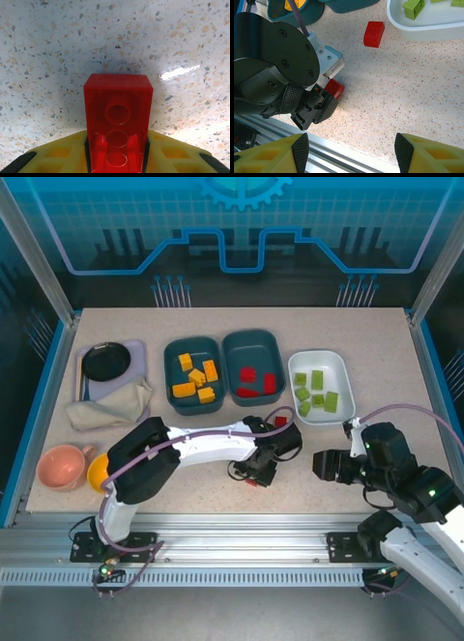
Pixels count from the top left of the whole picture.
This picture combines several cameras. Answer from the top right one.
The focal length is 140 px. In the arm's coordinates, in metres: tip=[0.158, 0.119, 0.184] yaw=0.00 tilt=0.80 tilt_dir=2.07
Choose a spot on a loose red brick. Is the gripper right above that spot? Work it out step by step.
Loose red brick: at (374, 34)
Going straight down, the gripper lands at: (396, 127)
Offset right in the picture ≈ -0.024 m
Offset up in the picture ≈ 0.179 m
Picture right, in the arm's axes = (cos(yaw), sin(yaw)) = (cos(0.00), sin(0.00)) = (1.000, 0.000)
Picture up, in the arm's axes = (-sin(yaw), cos(yaw)) = (0.000, 1.000)
Move = offset right * picture right + offset up * picture up = -0.024 * (1.000, 0.000) + 0.179 * (0.000, 1.000) = (-0.024, 0.179) m
Goal = tip + move = (0.158, 0.119) + (-0.024, 0.179) = (0.134, 0.298) m
Distance to move = sqrt((-0.024)^2 + 0.179^2) = 0.181 m
Lined up (within 0.02 m)? 0.181 >= 0.02, so no
